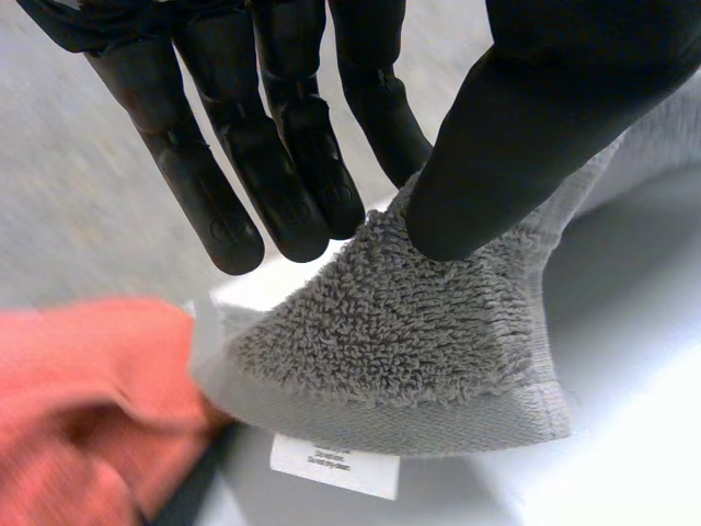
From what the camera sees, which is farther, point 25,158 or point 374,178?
point 374,178

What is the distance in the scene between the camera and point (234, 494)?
0.755ft

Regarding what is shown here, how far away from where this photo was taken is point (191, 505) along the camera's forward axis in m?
0.230

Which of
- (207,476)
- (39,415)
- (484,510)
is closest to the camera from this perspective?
(484,510)

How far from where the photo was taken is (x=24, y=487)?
0.634 feet

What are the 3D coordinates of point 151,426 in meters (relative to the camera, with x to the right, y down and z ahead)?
(-0.114, 0.091, 0.243)

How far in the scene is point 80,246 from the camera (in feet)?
1.772

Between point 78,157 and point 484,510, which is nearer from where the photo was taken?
point 484,510

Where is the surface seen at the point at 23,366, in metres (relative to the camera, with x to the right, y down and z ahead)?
(-0.164, 0.050, 0.213)

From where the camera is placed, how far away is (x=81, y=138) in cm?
52.1

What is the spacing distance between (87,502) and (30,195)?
0.442m

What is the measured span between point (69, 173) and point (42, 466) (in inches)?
16.98

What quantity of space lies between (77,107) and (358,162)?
38.4 centimetres

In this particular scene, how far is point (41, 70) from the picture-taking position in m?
0.494

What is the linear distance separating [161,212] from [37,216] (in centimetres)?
13.9

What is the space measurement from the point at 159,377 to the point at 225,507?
0.083 metres

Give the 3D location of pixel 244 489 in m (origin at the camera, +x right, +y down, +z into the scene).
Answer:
(-0.058, 0.120, 0.231)

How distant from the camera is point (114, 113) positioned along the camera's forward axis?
53.2 cm

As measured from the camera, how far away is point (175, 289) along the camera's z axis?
59.8cm

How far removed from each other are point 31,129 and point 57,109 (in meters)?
0.038

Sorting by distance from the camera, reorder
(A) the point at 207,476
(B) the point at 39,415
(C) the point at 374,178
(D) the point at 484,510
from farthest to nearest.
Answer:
(C) the point at 374,178 > (A) the point at 207,476 > (B) the point at 39,415 > (D) the point at 484,510

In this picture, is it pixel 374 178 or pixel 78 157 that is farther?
pixel 374 178

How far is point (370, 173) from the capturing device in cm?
69.9
